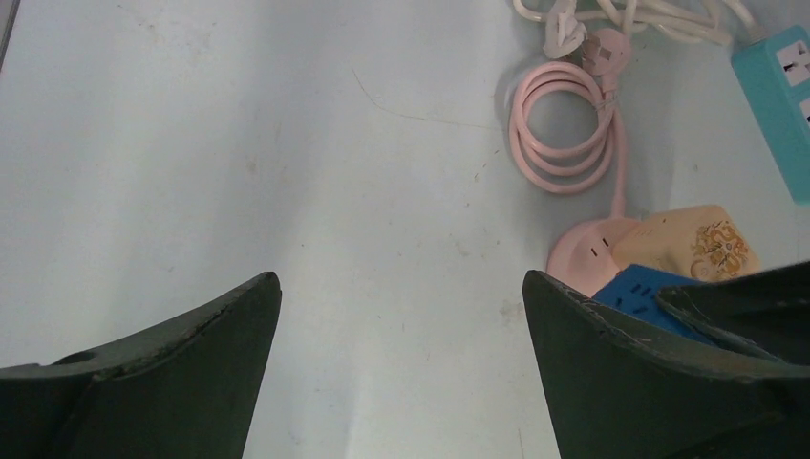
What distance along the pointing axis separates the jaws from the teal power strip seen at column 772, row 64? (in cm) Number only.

25.6

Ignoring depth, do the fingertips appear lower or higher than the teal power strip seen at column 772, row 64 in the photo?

lower

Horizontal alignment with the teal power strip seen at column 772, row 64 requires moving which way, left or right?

right

